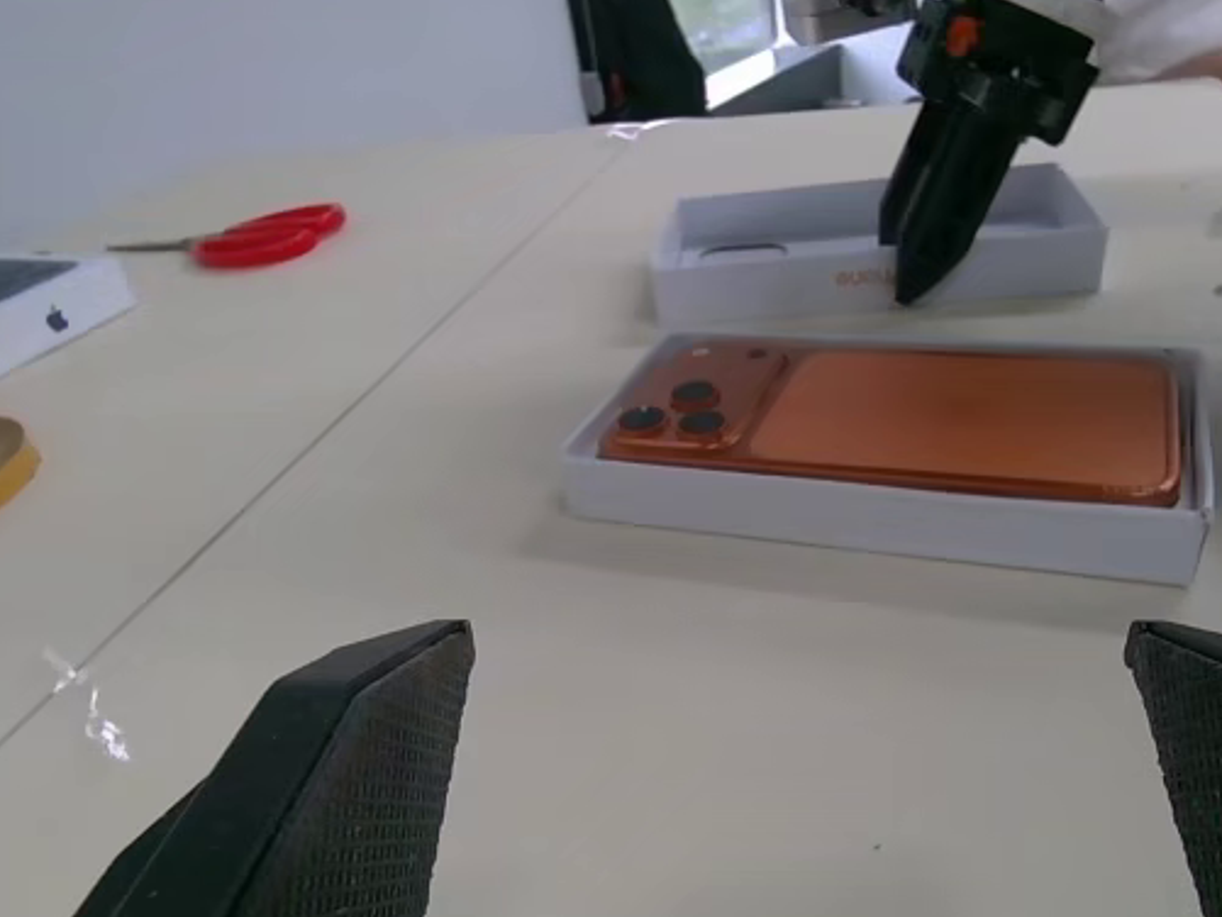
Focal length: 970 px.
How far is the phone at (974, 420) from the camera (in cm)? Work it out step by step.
Real size ≈ 16.3 cm
Opposite edges: (623, 400), (1180, 432)
Apparent size = √((1180 - 623)² + (432 - 400)²) = 558 px
Depth = focal length × real size / apparent size = 970 × 16.3 / 558 = 28.3 cm
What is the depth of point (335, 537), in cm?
30.7
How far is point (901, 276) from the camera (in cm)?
37.9
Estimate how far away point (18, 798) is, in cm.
23.0
